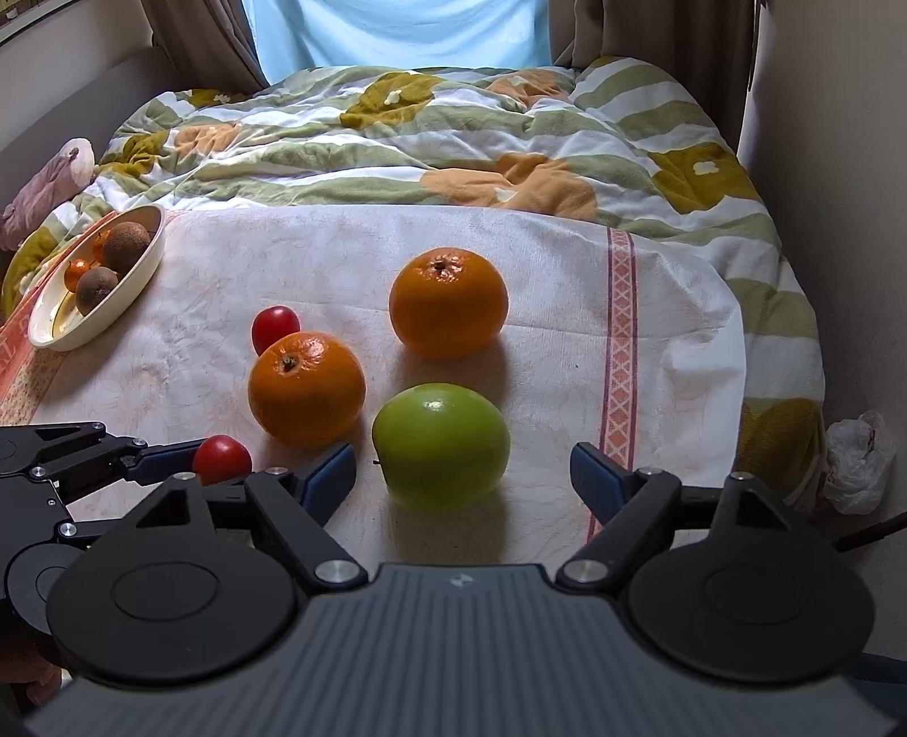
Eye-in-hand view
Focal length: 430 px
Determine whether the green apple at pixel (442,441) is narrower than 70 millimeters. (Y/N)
Y
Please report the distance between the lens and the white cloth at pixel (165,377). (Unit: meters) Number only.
0.244
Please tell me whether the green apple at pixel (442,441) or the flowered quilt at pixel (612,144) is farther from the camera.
flowered quilt
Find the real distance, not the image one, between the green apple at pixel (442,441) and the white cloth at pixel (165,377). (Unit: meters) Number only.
0.219
